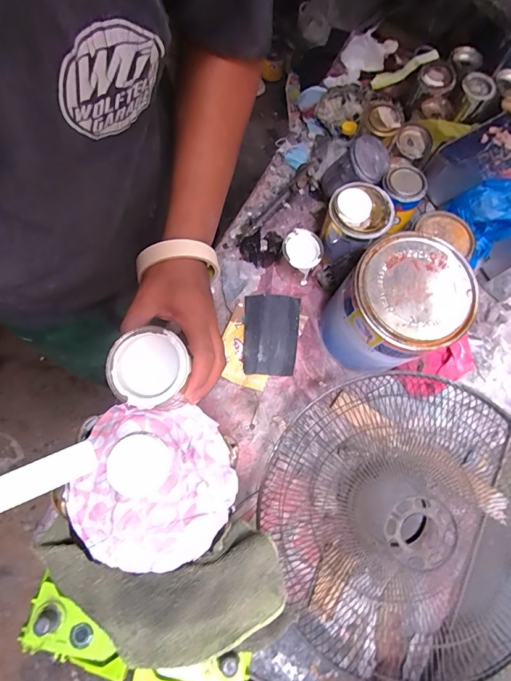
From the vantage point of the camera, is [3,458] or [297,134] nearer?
[297,134]

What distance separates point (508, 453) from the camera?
58.0 cm

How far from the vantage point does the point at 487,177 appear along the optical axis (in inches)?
25.15

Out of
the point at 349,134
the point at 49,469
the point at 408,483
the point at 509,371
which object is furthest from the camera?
the point at 349,134

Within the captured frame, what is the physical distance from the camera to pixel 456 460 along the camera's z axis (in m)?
0.613

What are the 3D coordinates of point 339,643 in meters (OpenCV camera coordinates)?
(0.124, 0.448, 0.563)

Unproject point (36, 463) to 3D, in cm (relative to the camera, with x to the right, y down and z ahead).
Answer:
(-16.7, 9.4, 29.0)

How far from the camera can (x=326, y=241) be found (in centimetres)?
67.9

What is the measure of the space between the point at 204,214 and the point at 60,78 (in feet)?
0.560

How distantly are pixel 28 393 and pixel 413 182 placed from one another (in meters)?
1.365

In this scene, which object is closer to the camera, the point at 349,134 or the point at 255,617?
the point at 255,617

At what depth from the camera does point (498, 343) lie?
70.7cm

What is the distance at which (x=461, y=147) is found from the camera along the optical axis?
0.674 metres

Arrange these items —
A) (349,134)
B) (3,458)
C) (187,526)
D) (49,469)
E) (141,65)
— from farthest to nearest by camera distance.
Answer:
(3,458), (349,134), (187,526), (49,469), (141,65)

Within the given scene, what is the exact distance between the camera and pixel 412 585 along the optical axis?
0.580m

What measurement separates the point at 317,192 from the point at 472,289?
1.268ft

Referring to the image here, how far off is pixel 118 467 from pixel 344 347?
0.380m

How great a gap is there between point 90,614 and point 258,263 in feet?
1.851

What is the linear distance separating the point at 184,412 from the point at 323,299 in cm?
38.9

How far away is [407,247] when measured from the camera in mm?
506

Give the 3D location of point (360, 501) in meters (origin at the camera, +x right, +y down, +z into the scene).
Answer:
(0.169, 0.258, 0.612)

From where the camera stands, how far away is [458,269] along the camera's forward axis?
50.3 cm

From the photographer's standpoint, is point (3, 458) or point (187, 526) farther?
point (3, 458)
